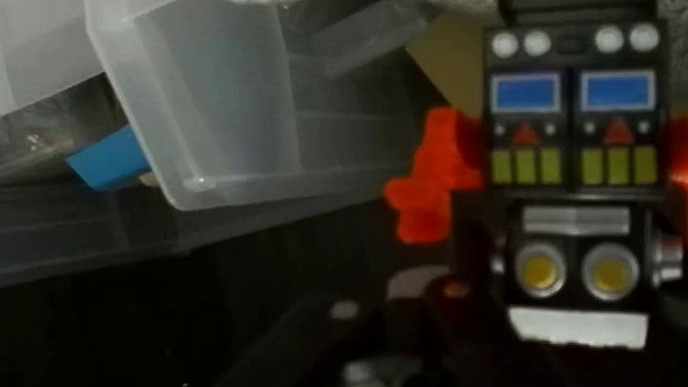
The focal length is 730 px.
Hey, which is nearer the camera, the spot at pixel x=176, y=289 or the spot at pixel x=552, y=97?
the spot at pixel x=552, y=97
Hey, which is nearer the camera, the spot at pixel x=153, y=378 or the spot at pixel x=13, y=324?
the spot at pixel x=13, y=324
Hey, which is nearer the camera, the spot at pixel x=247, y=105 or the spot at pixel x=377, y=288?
the spot at pixel x=247, y=105
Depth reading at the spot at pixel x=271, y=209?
roughly 606 millimeters
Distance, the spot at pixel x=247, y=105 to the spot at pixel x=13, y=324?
roughly 321 millimeters
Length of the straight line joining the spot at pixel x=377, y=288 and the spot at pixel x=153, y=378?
roughly 192 millimeters
